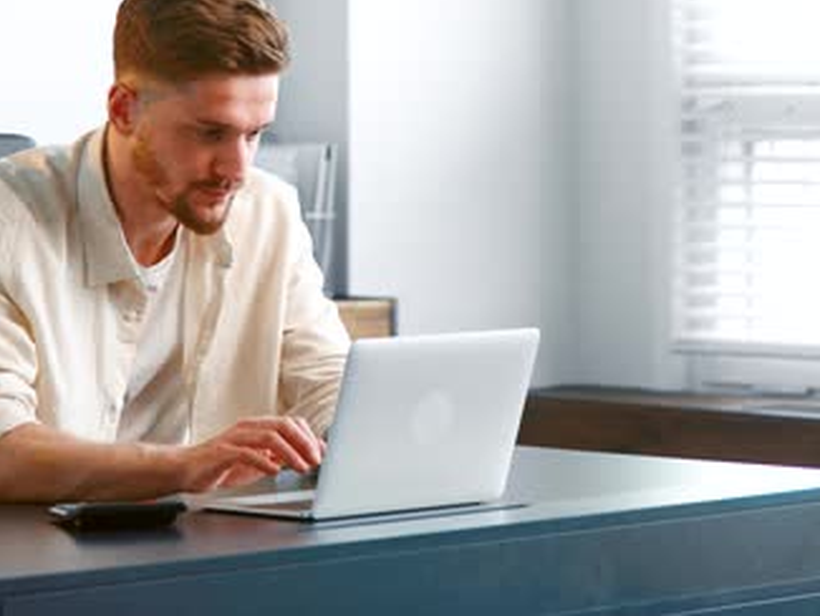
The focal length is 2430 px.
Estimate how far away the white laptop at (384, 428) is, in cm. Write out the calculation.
Opposite edges: (201, 499), (509, 476)
Real size: about 30.2 cm
Apparent size = sqrt((509 - 201)^2 + (499 - 476)^2) = 309 px
Depth = focal length * real size / apparent size = 2430 * 30.2 / 309 = 237.5 cm
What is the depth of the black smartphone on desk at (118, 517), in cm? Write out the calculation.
Opposite edges: (51, 517), (185, 510)
Real size: about 12.4 cm
Apparent size = sqrt((185 - 51)^2 + (517 - 510)^2) = 134 px
Depth = focal length * real size / apparent size = 2430 * 12.4 / 134 = 224.9 cm
